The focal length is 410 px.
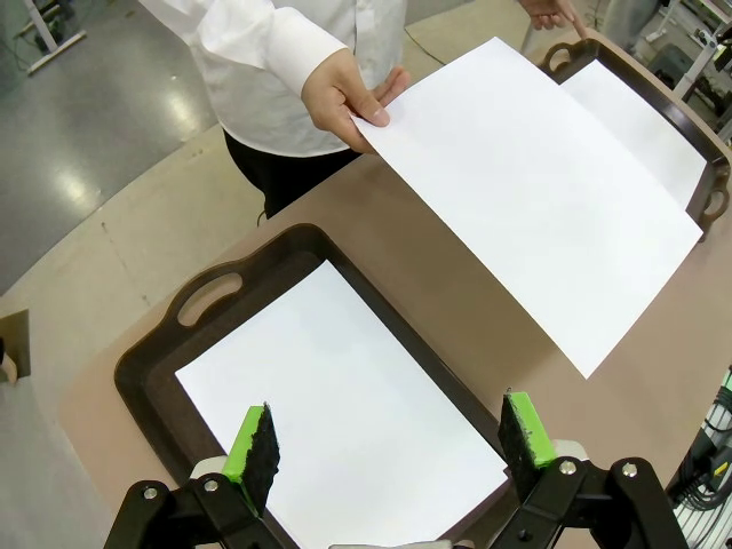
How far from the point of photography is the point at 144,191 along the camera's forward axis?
148.1cm

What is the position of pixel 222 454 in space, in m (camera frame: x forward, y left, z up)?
(0.381, 0.145, -0.181)

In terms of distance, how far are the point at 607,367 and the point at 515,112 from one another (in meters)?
0.317

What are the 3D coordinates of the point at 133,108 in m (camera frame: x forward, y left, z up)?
(1.656, 1.108, 0.815)

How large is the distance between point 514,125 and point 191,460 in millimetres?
460

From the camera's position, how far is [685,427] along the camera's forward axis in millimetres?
407

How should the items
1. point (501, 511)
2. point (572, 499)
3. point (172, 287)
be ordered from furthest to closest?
point (172, 287)
point (501, 511)
point (572, 499)

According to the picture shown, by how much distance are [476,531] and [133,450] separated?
0.376 m

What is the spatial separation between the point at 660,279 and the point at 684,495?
2.021 ft

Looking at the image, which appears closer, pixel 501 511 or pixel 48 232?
pixel 501 511

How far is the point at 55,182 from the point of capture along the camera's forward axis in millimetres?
1497

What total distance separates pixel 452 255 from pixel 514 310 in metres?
0.097

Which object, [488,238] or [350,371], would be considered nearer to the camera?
[488,238]

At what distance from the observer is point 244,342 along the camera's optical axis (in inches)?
16.68

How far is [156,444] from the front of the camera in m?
0.358

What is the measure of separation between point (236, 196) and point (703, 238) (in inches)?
56.57

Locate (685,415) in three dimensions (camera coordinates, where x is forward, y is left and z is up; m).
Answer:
(0.413, -0.432, -0.185)

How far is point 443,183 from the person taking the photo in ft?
1.080

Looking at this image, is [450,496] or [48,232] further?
[48,232]

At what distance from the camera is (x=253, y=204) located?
4.823 feet

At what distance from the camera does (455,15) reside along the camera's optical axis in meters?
2.022

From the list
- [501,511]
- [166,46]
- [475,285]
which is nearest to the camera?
[501,511]

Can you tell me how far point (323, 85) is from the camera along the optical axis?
0.334 meters
